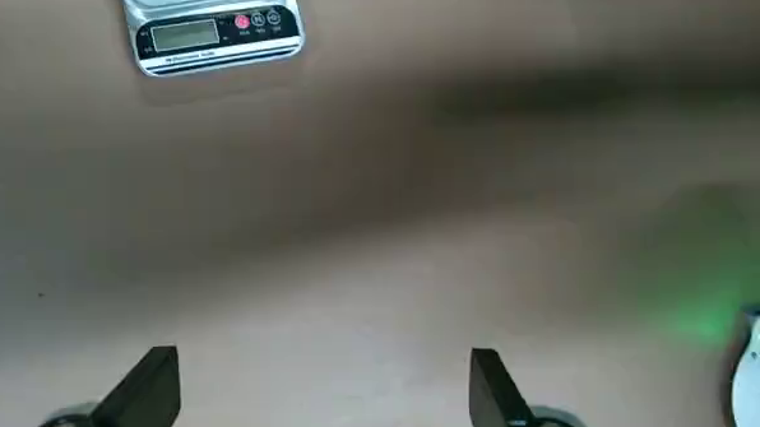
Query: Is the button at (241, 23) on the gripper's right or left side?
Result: left
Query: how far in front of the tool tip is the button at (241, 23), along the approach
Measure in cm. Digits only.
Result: 30.6
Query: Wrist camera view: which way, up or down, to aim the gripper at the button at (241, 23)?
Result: up
